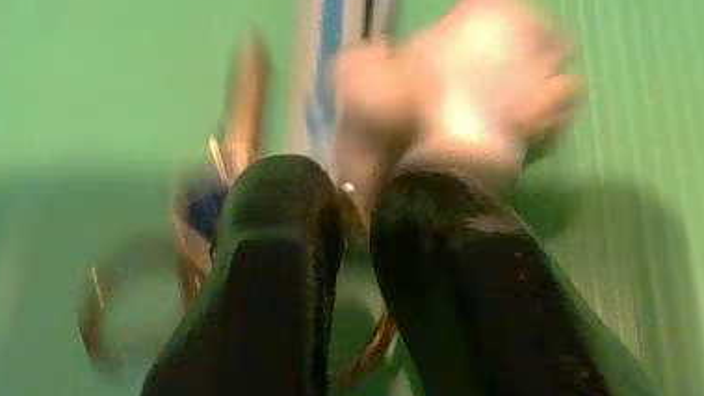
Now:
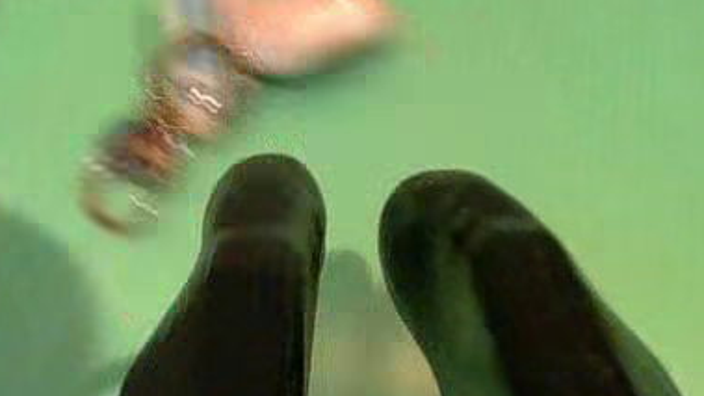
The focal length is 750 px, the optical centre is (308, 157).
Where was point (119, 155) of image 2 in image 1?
moved
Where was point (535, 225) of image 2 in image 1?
on the gripper
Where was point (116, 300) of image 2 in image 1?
hidden
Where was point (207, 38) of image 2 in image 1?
moved
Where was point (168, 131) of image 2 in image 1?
moved
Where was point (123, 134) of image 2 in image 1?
moved
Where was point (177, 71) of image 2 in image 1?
moved
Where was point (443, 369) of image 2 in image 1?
on the gripper
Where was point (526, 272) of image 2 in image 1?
on the gripper
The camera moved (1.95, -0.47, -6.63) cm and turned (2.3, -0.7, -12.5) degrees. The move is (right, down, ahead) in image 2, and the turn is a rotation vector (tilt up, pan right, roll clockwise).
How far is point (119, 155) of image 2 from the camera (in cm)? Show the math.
Same point in image 1: it moved, so can't triangulate
Estimated depth: about 19.5 cm
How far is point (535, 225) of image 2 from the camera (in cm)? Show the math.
Same point in image 1: it moves with the camera, so can't triangulate
Estimated depth: about 7.9 cm
